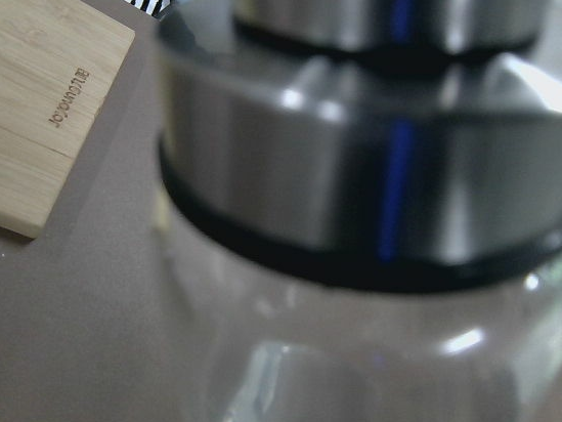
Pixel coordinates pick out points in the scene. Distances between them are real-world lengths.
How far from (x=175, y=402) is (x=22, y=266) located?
13.5cm

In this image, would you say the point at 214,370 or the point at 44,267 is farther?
the point at 214,370

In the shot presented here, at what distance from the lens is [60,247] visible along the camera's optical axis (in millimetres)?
328

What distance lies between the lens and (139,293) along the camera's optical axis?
1.130ft

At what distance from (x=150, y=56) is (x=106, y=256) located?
0.23m

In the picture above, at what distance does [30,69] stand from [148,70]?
0.400 ft

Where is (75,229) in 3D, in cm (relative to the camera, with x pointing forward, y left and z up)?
(34.0, 14.8, -1.4)

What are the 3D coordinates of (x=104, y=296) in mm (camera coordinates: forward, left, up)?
(329, 122, -59)

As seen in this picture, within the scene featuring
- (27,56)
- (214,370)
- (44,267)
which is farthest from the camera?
(27,56)

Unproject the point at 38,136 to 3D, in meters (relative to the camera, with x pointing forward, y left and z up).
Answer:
(0.341, 0.176, 0.054)

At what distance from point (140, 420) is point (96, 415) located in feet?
0.09

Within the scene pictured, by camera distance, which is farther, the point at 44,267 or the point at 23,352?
the point at 44,267

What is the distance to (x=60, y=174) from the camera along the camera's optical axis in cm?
33.6

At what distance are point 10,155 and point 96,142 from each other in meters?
0.08

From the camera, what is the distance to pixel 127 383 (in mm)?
309

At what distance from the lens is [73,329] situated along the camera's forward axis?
12.07 inches

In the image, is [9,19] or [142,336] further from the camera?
[9,19]

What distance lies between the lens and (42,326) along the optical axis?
0.30 m

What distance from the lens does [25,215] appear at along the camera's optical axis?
1.012ft

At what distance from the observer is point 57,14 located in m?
0.41

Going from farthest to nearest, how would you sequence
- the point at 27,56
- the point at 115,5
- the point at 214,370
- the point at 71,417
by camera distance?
the point at 115,5
the point at 27,56
the point at 214,370
the point at 71,417

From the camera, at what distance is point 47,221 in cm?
33.2

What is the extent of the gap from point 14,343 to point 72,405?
5.0cm
